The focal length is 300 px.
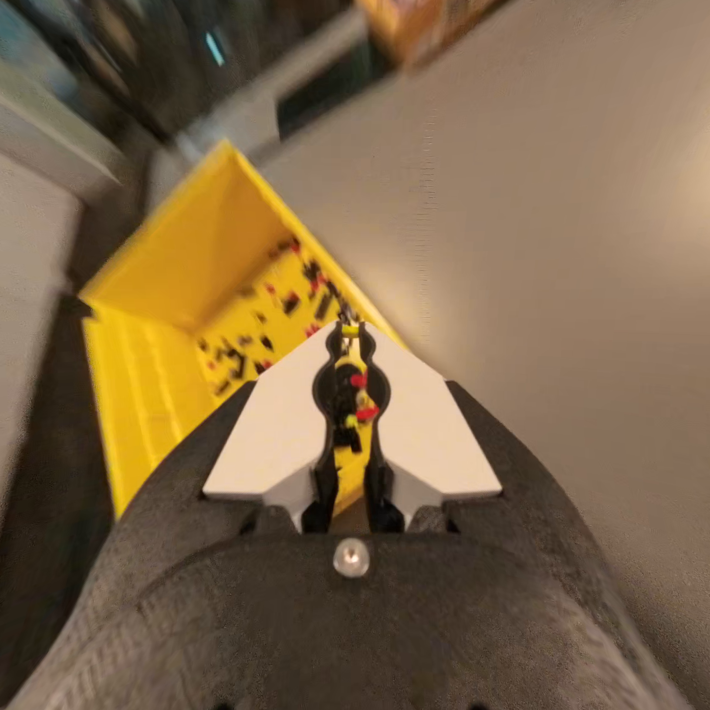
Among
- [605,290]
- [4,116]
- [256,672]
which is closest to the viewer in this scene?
[256,672]

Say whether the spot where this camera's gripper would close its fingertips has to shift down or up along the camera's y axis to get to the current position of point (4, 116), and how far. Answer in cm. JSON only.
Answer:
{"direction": "up", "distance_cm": 161.0}

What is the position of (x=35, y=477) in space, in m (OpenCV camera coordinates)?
(-1.842, 0.704, 1.716)

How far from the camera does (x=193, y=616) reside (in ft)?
0.143

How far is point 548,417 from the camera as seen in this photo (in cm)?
19.8

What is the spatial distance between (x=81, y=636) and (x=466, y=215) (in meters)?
0.306

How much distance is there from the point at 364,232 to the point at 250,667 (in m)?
0.313

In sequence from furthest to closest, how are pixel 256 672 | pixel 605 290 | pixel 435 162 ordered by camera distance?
pixel 435 162
pixel 605 290
pixel 256 672

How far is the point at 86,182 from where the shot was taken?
251.7cm

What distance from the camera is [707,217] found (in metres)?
0.189

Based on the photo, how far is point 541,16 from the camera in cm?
28.3

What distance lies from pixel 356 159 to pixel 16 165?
3.444 m

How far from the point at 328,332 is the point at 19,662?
7.891 ft

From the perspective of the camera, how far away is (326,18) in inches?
69.23

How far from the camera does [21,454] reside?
184.0cm

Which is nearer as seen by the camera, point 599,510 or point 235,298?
point 599,510

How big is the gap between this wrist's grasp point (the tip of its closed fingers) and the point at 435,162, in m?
0.234

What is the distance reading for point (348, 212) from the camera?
321 millimetres

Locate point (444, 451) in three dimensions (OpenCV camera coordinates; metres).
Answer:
(0.022, 0.024, 0.073)

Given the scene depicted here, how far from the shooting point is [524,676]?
39 millimetres

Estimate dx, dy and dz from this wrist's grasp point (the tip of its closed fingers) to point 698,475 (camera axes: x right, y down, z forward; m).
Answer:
(0.187, 0.081, 0.010)

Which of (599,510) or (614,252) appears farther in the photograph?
(614,252)

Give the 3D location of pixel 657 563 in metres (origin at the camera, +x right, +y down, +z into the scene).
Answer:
(0.163, 0.113, 0.161)

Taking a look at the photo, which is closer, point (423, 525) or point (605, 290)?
point (423, 525)

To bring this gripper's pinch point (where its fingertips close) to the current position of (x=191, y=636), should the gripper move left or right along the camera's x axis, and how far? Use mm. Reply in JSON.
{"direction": "left", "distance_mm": 23}

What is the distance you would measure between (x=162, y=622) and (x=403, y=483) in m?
0.047

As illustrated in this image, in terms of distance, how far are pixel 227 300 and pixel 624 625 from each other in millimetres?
384
